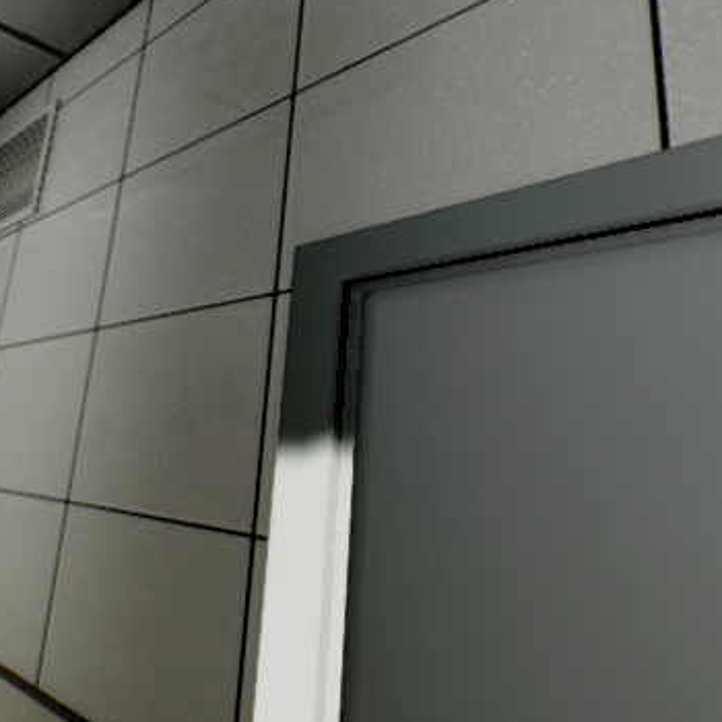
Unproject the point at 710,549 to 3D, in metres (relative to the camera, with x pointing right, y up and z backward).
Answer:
(0.40, -0.21, -0.79)

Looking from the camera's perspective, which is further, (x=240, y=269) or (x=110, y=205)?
(x=110, y=205)

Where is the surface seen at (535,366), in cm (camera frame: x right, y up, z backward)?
(25, 0, -97)

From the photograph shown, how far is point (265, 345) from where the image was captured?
1415 mm

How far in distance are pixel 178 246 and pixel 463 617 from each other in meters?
1.17

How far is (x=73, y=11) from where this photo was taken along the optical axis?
2239mm

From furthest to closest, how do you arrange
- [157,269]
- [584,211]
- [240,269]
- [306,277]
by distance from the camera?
[157,269]
[240,269]
[306,277]
[584,211]

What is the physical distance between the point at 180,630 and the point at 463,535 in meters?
0.75

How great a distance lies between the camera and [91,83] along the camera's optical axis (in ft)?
7.76

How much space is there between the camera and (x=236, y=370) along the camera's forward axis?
147 cm

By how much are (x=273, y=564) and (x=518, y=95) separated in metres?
0.93

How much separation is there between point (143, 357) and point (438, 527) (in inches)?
40.3

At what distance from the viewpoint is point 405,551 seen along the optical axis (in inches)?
42.4

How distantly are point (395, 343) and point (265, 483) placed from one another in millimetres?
417

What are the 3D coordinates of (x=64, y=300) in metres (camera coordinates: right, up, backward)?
(-0.98, 0.21, -2.16)

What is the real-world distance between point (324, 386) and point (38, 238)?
174 centimetres

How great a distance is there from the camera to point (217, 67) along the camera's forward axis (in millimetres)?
1753

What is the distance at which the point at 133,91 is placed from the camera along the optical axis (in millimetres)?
2100

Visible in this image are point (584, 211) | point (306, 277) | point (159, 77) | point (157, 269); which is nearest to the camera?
point (584, 211)

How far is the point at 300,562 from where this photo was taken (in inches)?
47.8

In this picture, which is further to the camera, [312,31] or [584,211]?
[312,31]

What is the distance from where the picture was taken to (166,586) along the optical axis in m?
1.52

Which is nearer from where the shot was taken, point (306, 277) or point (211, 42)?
point (306, 277)
